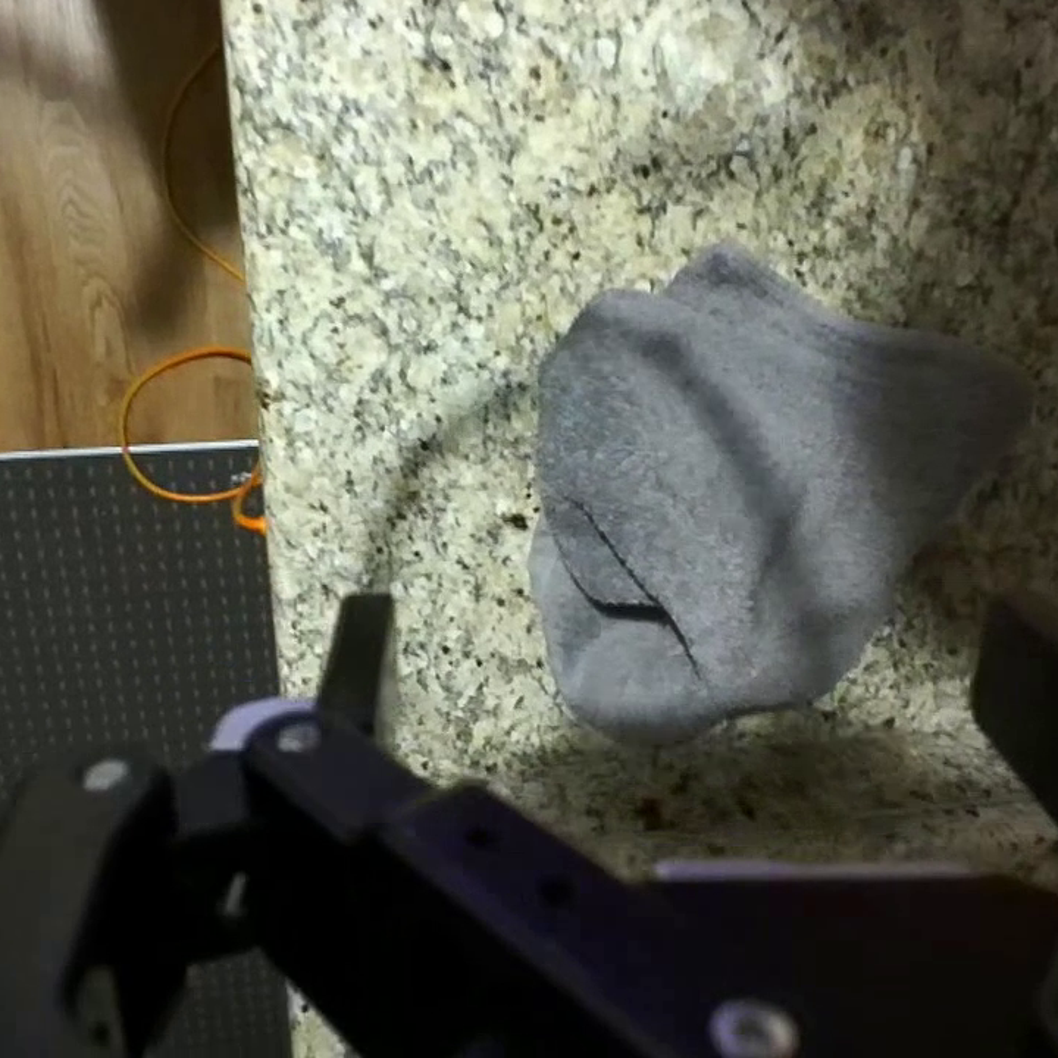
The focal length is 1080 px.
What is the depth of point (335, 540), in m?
0.579
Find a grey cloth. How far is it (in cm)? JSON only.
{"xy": [770, 435], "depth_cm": 46.1}
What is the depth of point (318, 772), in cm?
11.0
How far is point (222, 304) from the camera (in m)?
1.376
